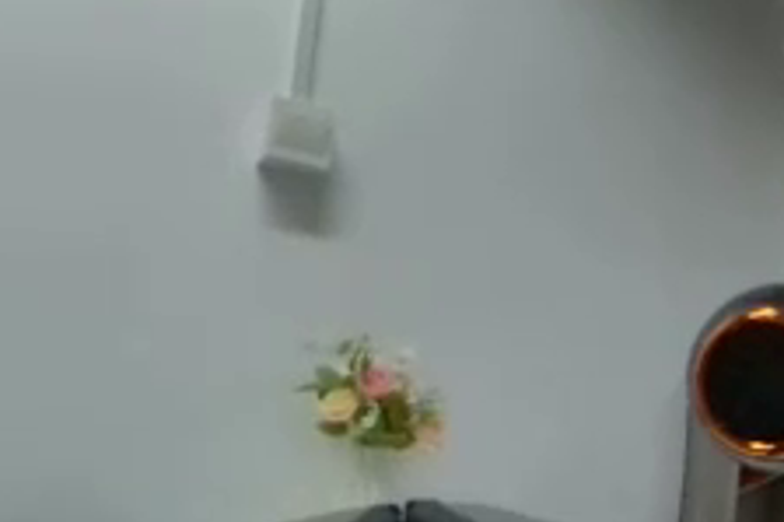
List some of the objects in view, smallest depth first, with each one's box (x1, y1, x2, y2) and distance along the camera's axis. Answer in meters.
- flower bouquet: [298, 336, 444, 455]; 0.530 m
- white electrical box: [259, 98, 336, 179]; 0.623 m

